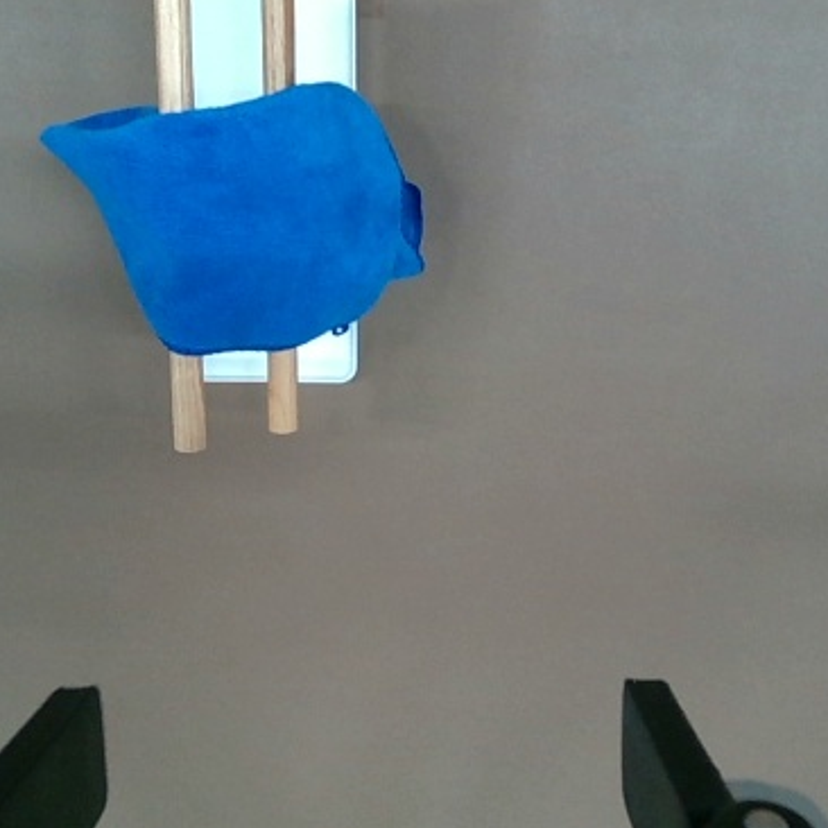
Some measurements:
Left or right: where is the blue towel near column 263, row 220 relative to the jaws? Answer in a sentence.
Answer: For the blue towel, it's left.
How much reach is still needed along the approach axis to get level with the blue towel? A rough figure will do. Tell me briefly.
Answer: Close to 24 cm.
